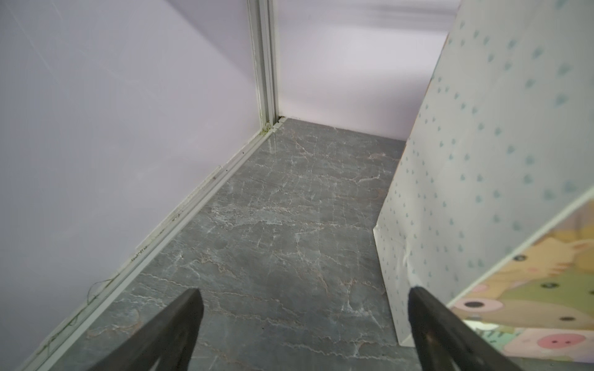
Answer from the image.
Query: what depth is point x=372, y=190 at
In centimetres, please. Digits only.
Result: 30.5
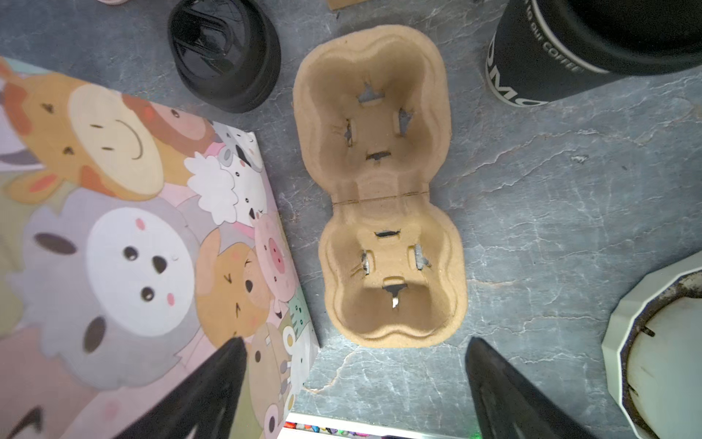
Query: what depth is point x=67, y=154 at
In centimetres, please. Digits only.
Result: 9.3
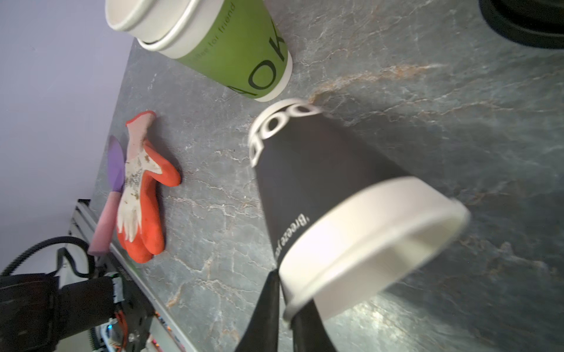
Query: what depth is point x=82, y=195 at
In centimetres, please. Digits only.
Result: 49.1
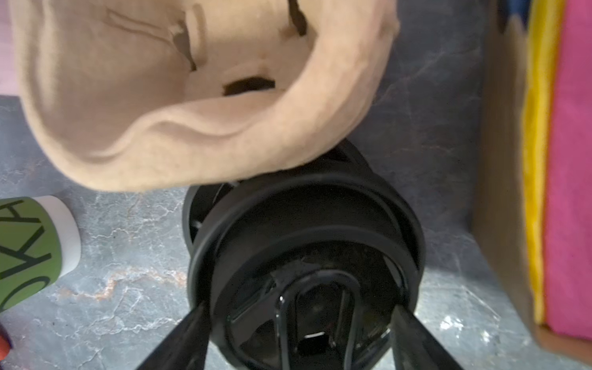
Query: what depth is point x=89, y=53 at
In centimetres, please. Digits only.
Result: 7.9
